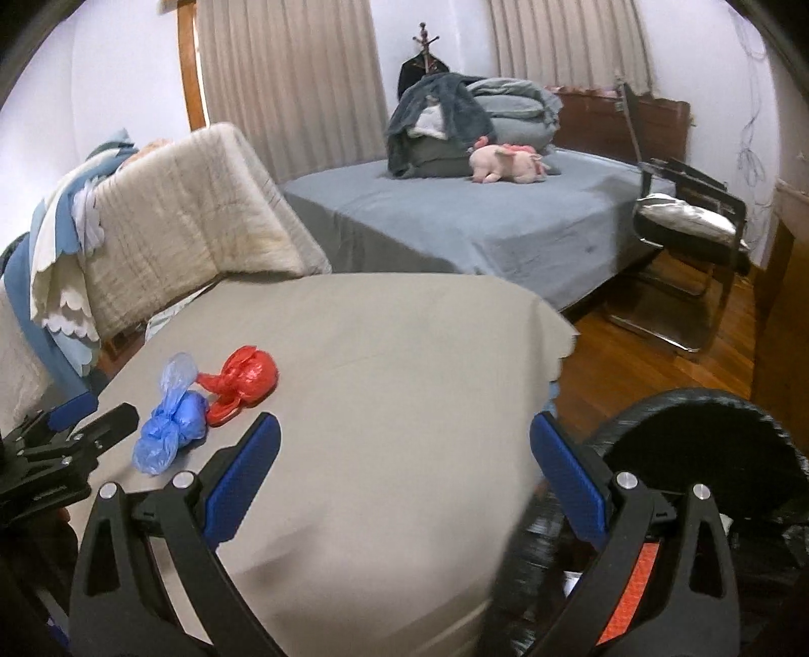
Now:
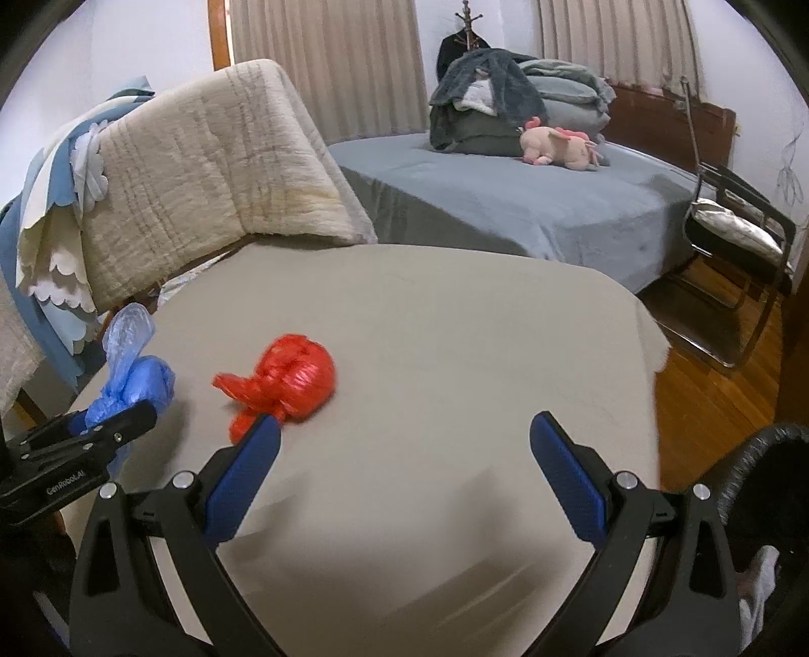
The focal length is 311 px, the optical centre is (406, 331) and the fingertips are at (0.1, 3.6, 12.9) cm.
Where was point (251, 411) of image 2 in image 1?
[221, 400]
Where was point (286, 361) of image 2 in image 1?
[241, 362]
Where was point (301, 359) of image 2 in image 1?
[251, 361]
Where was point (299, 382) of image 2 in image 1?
[249, 377]
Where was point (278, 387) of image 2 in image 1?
[236, 381]
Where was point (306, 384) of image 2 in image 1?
[253, 378]
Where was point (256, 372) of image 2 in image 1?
[222, 371]
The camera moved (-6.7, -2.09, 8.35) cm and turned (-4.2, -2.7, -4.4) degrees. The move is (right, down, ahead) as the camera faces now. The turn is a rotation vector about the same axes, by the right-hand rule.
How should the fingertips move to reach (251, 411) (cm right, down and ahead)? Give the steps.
Match in image 1: (221, 400)
Lens distortion: large, but it has little effect on this depth
Without the rotation = (221, 400) rotated by (4.2, 2.7, 4.4) degrees = (239, 362)
Shift in y = 362 - 411 = -49 px
Pixels from centre = 362 - 331 = 31 px
Depth = (focal length * move down - pixels from centre * move ahead) / shift = (311 * (-2.09) - 31 * 8.35) / (-49) = (-649.99 - 258.85) / (-49) = -908.84 / (-49) = 18.5 cm
Right of the camera: about -10.3 cm
Down from the camera: about 5.4 cm
Offset = (right, down, depth) - fingertips = (-10.3, 5.4, 18.5) - (0.1, 3.6, 12.9) = (-10.4, 1.8, 5.6) cm
Would the fingertips close on that exact spot? no
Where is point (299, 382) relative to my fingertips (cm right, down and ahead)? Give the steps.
Match in image 1: (249, 377)
Lens distortion: large, but it has little effect on this depth
Without the rotation = (249, 377) rotated by (4.2, 2.7, 4.4) degrees = (266, 342)
Shift in y = 342 - 382 = -40 px
Pixels from centre = 342 - 331 = 11 px
Depth = (focal length * move down - pixels from centre * move ahead) / shift = (311 * (-2.09) - 11 * 8.35) / (-40) = (-649.99 - 91.85) / (-40) = -741.84 / (-40) = 18.5 cm
Right of the camera: about -6.8 cm
Down from the camera: about 3.2 cm
Offset = (right, down, depth) - fingertips = (-6.8, 3.2, 18.5) - (0.1, 3.6, 12.9) = (-6.9, -0.4, 5.6) cm
Would the fingertips close on that exact spot? no
